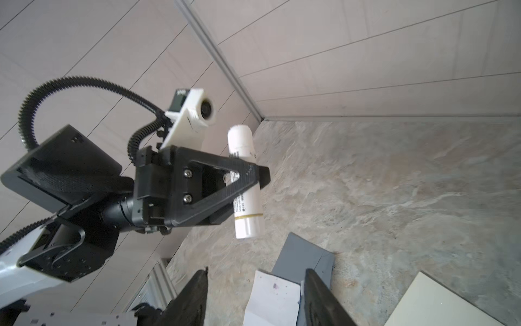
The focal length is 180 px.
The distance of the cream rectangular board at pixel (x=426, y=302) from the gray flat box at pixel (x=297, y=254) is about 22 cm.
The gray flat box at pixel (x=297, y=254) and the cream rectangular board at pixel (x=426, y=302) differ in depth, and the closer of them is the cream rectangular board.
